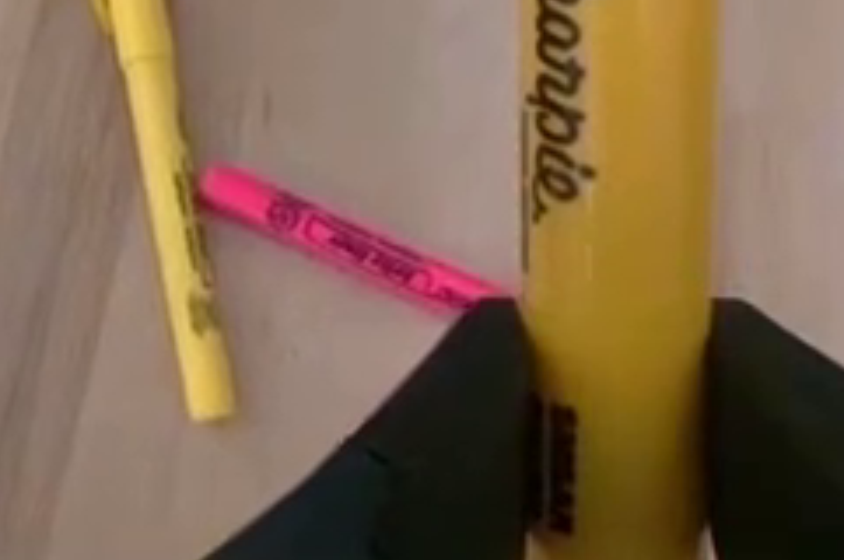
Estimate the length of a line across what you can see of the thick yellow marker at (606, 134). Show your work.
True size ≈ 1.6 cm
Endpoints: (523, 134), (712, 134)
Size in pixels = 712 - 523 = 189 px
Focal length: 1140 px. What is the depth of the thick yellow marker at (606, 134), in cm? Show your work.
Distance = focal length * true size / size in pixels = 1140 * 1.6 / 189 = 9.7 cm
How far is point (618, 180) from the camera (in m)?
0.093
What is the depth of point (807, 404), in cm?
8.0
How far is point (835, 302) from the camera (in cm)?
26.0
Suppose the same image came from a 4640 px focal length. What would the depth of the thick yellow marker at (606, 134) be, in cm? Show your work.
Distance = focal length * true size / size in pixels = 4640 * 1.6 / 189 = 39.3 cm
